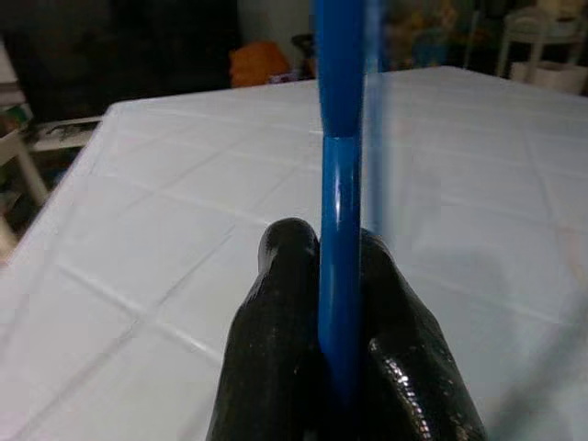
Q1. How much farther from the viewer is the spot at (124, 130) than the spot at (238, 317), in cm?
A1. Approx. 50.3 cm.

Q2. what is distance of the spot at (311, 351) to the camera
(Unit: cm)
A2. Approx. 6.0 cm.

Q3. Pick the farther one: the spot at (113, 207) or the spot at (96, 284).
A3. The spot at (113, 207).

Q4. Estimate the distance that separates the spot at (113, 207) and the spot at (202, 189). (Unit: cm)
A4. Approx. 8.4 cm.

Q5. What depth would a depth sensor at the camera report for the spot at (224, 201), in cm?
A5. Approx. 34.2 cm.

